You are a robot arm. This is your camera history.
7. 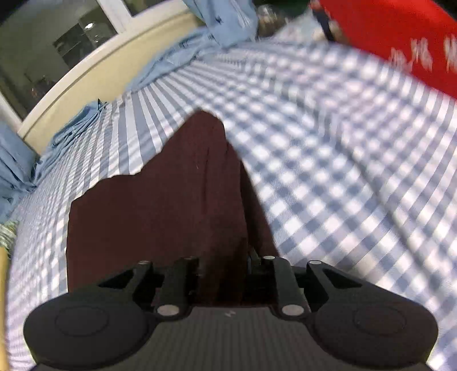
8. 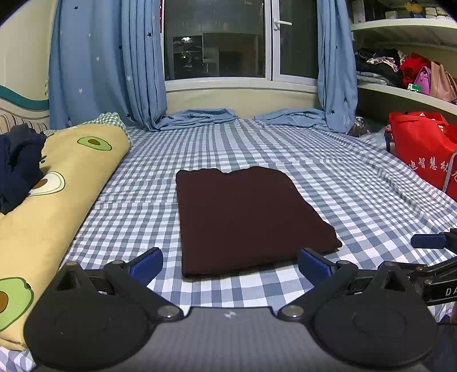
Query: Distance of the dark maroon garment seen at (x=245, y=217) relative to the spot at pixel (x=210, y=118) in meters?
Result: The dark maroon garment seen at (x=245, y=217) lies at a distance from the spot at pixel (x=210, y=118) of about 1.065 m.
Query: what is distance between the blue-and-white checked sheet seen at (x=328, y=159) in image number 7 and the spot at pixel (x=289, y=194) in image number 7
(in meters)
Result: The spot at pixel (x=289, y=194) in image number 7 lies at a distance from the blue-and-white checked sheet seen at (x=328, y=159) in image number 7 of about 0.061 m.
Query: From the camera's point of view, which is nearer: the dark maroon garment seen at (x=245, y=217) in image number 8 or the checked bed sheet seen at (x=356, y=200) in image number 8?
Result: Between the dark maroon garment seen at (x=245, y=217) in image number 8 and the checked bed sheet seen at (x=356, y=200) in image number 8, the one that comes first in depth is the dark maroon garment.
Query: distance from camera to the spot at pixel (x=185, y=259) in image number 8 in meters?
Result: The spot at pixel (x=185, y=259) in image number 8 sits 0.312 m from the camera.
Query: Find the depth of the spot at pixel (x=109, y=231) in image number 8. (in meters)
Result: The camera is separated from the spot at pixel (x=109, y=231) in image number 8 by 0.407 m.
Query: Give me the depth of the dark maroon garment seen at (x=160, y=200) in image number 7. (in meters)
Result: Seen from the camera, the dark maroon garment seen at (x=160, y=200) in image number 7 lies at a depth of 0.239 m.
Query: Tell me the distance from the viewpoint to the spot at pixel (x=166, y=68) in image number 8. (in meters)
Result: Along the camera's viewing axis, the spot at pixel (x=166, y=68) in image number 8 is 1.284 m out.
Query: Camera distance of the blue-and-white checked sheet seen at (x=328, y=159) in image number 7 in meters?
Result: Along the camera's viewing axis, the blue-and-white checked sheet seen at (x=328, y=159) in image number 7 is 0.209 m out.
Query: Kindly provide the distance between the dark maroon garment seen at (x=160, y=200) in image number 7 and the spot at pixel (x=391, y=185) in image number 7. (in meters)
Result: Between the dark maroon garment seen at (x=160, y=200) in image number 7 and the spot at pixel (x=391, y=185) in image number 7, the distance is 0.247 m.
